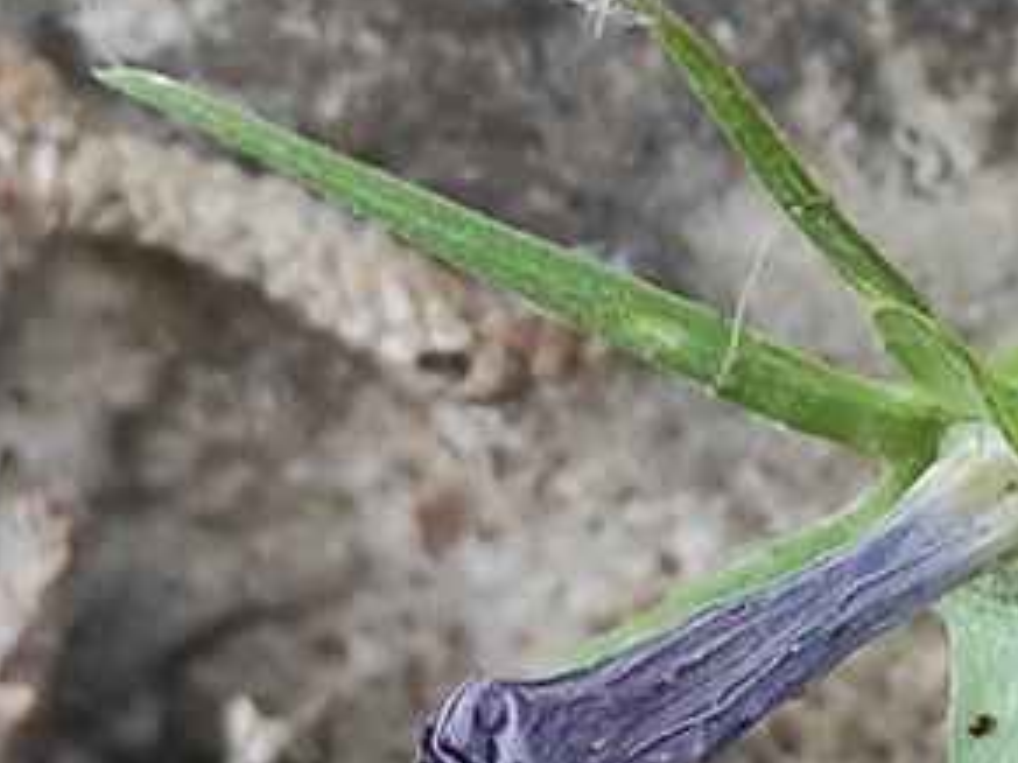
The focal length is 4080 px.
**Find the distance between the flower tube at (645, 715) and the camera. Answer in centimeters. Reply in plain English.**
The camera sees the flower tube at (645, 715) at a depth of 4.7 centimeters.

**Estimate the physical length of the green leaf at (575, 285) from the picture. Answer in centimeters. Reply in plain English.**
Taking its longest dimension, the green leaf at (575, 285) measures about 1.1 centimeters.

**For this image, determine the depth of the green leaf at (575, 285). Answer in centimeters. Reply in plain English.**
The green leaf at (575, 285) is at a depth of 4.8 centimeters.

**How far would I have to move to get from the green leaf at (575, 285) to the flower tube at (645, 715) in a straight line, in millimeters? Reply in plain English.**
The direct distance between the green leaf at (575, 285) and the flower tube at (645, 715) works out to 5 millimeters.

